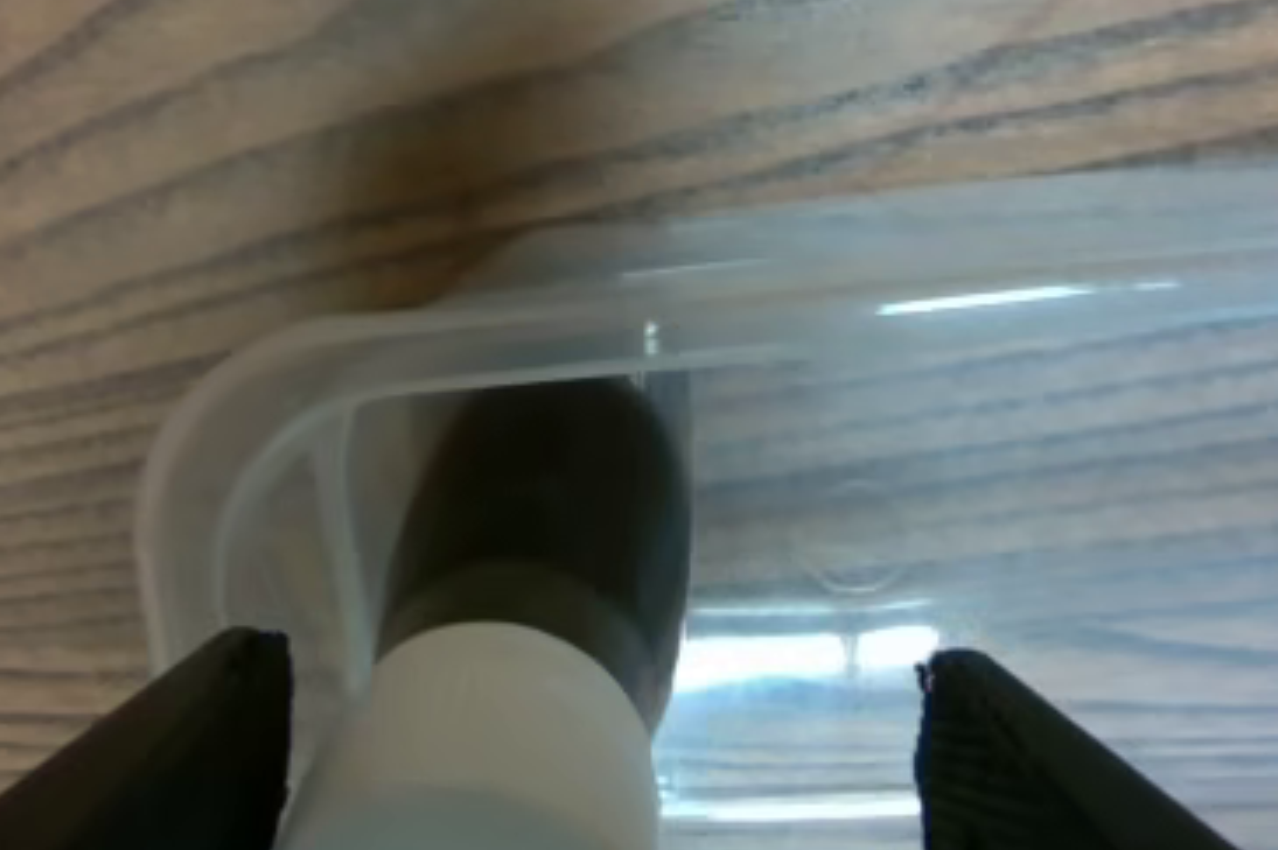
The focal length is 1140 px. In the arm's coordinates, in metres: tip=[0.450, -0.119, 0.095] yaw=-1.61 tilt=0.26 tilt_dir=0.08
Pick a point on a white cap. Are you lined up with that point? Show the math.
White cap: at (474, 809)
Where the gripper would land: (590, 693)
Offset right in the picture ≈ -0.008 m
Offset up in the picture ≈ 0.000 m
Picture right, in the arm's axes = (cos(yaw), sin(yaw)) = (cos(-1.61), sin(-1.61)) = (-0.039, -0.999)
Picture up, in the arm's axes = (-sin(yaw), cos(yaw)) = (0.999, -0.039)
Move = offset right × picture right + offset up × picture up = -0.008 × (-0.039, -0.999) + 0.000 × (0.999, -0.039) = (0.000, 0.008) m
New position = tip + move = (0.450, -0.119) + (0.000, 0.008) = (0.450, -0.111) m
Length of the move = √(0.000² + 0.008²) = 0.008 m
Lined up (within 0.02 m)? 0.008 < 0.02, so yes
